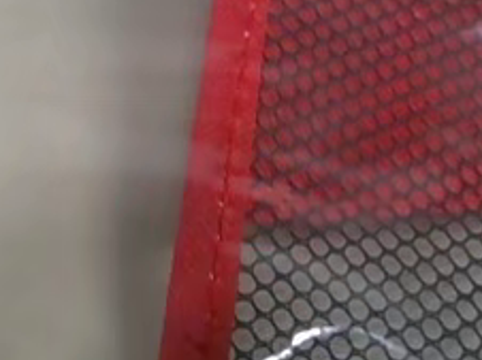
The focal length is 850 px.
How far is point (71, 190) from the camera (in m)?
0.167
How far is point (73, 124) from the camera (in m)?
0.178
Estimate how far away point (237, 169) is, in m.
0.155
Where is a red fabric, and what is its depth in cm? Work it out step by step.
Pixel: (199, 303)
Edges: (190, 154), (249, 162)
Size in the image = √((249 - 190)² + (162 - 154)²) = 60 px
Actual size ≈ 1.1 cm
Depth = focal length · actual size / size in the image = 850 · 1.1 / 60 = 15.6 cm
